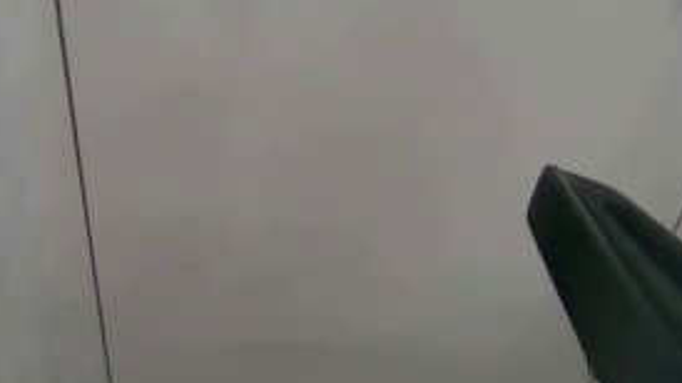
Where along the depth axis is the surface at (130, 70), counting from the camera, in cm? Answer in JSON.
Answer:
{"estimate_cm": 45.0}
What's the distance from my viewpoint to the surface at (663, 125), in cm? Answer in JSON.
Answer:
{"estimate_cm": 48.8}
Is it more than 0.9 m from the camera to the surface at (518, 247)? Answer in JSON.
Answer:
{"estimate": false}
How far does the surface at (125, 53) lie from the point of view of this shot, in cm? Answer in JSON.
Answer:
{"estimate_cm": 44.3}
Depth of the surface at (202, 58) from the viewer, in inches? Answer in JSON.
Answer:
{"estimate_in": 17.6}
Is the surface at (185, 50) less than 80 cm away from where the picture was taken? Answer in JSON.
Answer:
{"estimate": true}
